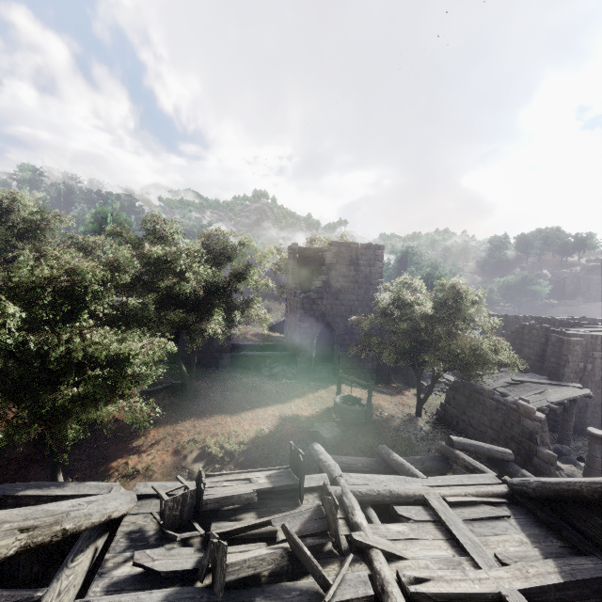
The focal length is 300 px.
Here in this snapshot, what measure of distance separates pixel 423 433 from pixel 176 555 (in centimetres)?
1268

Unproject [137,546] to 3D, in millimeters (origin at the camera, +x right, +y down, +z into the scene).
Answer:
(-2832, 4252, 5223)

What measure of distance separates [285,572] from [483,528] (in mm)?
4462

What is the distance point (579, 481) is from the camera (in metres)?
6.12

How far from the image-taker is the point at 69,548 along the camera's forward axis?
632 centimetres

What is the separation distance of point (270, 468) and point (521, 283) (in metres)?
90.0

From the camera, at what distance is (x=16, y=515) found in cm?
293

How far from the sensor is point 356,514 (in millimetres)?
6156

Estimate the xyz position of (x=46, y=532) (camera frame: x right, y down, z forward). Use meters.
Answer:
(-2.78, 2.54, 3.29)

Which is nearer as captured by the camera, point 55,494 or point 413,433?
point 55,494

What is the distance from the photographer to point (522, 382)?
17.5 metres

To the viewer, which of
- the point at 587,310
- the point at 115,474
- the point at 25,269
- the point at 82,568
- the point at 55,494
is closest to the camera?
the point at 82,568

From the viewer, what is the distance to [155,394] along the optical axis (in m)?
14.9

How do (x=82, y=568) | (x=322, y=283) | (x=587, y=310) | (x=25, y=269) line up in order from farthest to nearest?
1. (x=587, y=310)
2. (x=322, y=283)
3. (x=25, y=269)
4. (x=82, y=568)

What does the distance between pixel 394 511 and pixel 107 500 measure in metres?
5.71

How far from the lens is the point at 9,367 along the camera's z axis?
7988 millimetres

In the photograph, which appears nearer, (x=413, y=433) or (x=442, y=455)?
(x=442, y=455)

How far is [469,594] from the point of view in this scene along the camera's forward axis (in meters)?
4.85

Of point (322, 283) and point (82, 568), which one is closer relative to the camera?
point (82, 568)

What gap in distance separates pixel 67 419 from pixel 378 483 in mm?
7460

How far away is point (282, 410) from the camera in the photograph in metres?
14.8

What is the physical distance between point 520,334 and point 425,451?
48.0ft

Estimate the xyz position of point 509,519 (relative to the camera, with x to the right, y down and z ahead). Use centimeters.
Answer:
(470, 494, 679)
